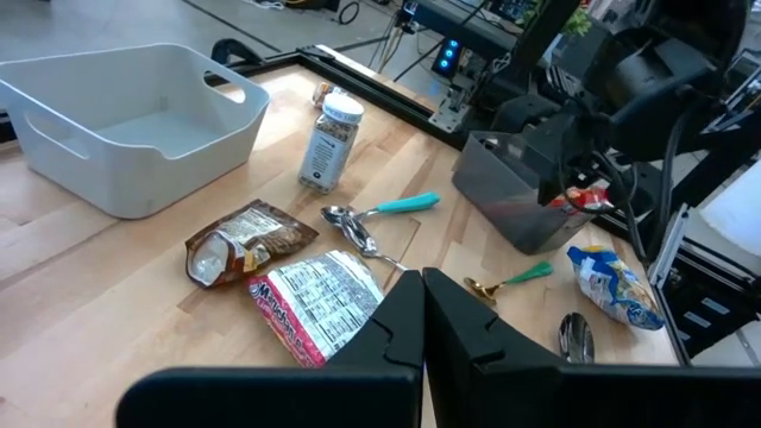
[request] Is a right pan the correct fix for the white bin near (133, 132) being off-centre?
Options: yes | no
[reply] no
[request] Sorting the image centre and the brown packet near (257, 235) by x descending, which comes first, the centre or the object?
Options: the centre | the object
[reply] the centre
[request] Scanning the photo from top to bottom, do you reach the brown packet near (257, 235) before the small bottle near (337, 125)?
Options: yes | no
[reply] no
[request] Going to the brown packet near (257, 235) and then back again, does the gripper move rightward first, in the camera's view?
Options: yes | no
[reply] no
